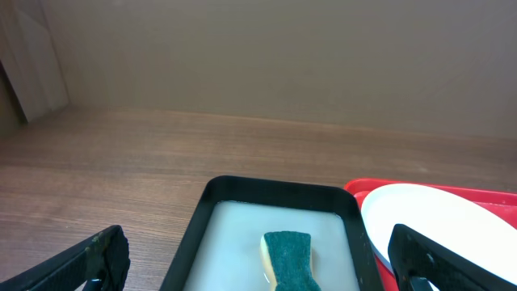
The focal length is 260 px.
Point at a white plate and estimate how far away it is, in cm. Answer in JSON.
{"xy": [440, 214], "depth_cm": 34.8}
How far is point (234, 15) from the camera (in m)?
0.516
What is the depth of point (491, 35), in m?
0.485
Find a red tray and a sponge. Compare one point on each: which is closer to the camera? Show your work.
Red tray: at (498, 201), depth ≈ 38.0 cm
Sponge: at (286, 255), depth ≈ 25.4 cm
Depths: 25.4 < 38.0
Answer: sponge
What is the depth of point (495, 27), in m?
0.478
